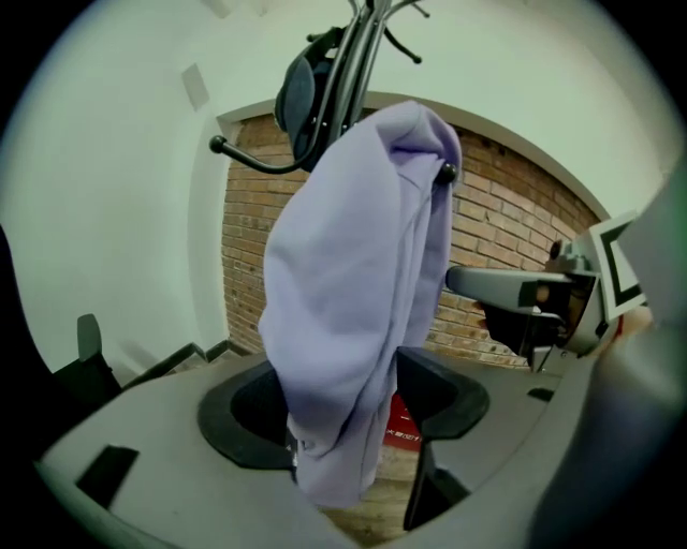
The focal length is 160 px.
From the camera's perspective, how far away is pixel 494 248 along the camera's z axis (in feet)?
1.59

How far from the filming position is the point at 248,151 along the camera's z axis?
614mm

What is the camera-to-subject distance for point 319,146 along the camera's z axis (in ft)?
0.53

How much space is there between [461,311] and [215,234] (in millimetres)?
1231

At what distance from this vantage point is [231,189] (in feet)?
2.22

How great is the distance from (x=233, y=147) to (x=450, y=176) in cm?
23.1

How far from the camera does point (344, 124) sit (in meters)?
0.15

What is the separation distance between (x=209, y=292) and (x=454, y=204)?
4.091 feet

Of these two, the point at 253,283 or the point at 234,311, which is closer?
the point at 253,283

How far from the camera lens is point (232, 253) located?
75.8 centimetres

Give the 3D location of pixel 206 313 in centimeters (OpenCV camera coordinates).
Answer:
(-81.0, 23.9, 76.1)

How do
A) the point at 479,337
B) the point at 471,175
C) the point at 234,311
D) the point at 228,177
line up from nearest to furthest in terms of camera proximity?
the point at 471,175 < the point at 479,337 < the point at 228,177 < the point at 234,311

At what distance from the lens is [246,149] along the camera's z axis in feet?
2.01

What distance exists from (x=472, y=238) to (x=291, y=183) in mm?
746

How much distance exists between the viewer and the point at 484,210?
1.528 feet

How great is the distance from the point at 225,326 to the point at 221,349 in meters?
0.18

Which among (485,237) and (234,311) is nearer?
(485,237)

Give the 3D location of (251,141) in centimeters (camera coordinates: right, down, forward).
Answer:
(-45.9, -65.0, 59.6)

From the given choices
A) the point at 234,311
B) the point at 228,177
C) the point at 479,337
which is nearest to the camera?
the point at 479,337

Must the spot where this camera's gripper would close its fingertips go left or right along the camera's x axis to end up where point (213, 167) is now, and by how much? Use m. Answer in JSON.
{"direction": "left", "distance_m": 0.659}

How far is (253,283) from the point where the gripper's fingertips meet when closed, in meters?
0.81

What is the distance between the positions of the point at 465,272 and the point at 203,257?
1025 millimetres

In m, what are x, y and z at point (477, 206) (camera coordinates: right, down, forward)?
(0.482, -0.244, 0.471)

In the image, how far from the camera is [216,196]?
0.66 meters

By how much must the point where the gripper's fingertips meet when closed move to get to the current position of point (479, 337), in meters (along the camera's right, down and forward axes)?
(0.584, 0.232, 0.457)

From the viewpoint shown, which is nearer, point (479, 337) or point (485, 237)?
point (485, 237)

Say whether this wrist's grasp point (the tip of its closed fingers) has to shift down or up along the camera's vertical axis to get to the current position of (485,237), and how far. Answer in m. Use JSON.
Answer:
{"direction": "up", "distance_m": 0.186}
